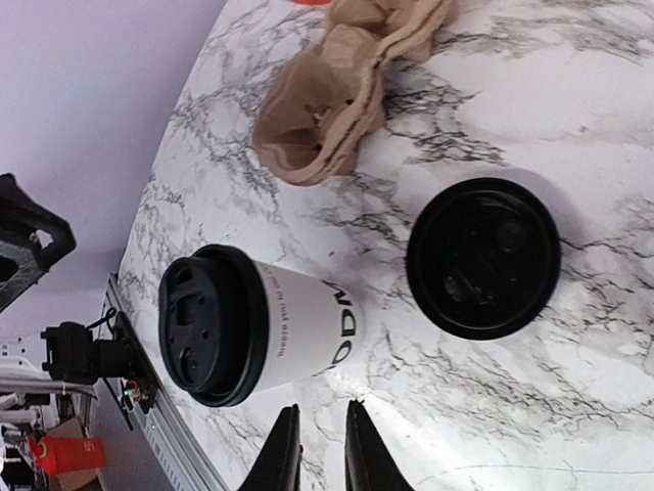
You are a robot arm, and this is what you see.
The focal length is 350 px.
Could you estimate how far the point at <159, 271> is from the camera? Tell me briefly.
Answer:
47.2 cm from the camera.
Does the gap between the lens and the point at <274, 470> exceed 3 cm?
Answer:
yes
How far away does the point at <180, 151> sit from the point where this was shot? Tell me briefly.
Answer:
Estimated at 49.6 cm.
